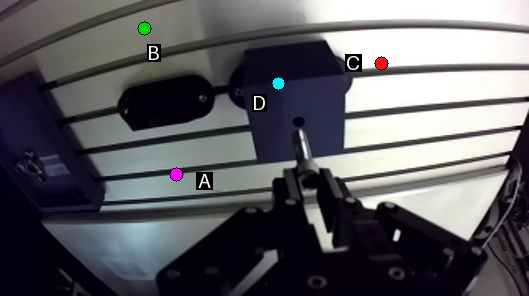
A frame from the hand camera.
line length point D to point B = 137 mm
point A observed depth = 367 mm
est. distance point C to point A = 267 mm
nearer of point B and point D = point D
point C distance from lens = 266 mm
